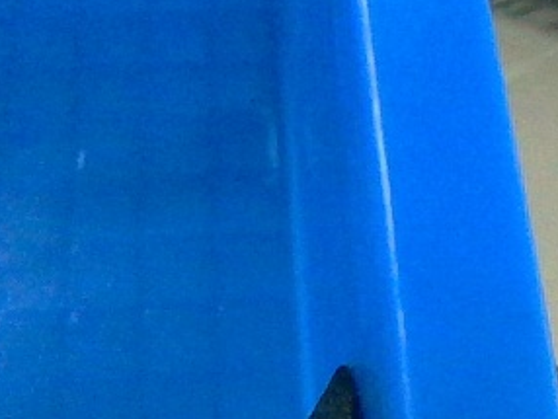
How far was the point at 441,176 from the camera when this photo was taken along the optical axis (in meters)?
0.075

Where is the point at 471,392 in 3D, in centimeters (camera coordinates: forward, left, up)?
(6.9, -1.7, -1.7)

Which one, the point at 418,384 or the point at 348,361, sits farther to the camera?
the point at 348,361

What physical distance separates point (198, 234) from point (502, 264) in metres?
0.174

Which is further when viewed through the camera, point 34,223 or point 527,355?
point 34,223

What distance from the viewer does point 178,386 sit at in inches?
8.81

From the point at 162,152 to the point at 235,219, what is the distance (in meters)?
0.032

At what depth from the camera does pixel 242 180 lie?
0.812ft

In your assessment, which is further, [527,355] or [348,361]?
[348,361]

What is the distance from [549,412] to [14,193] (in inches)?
8.23

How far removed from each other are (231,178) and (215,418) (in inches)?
2.88

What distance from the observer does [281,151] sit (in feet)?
0.822

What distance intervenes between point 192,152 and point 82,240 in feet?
0.139

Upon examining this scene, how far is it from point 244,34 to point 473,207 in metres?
0.203

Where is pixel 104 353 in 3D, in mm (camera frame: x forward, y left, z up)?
(228, 49, -41)

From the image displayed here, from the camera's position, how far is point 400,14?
8.2cm

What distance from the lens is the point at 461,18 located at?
81 mm

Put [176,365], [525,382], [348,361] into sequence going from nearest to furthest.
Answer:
[525,382]
[348,361]
[176,365]

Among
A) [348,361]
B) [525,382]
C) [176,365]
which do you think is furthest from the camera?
[176,365]

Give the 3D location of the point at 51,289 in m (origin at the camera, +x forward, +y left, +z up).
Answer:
(0.236, 0.065, -0.023)

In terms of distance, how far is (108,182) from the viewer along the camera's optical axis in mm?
249

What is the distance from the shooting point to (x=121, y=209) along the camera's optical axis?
245mm

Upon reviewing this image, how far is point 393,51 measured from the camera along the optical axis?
0.262 feet
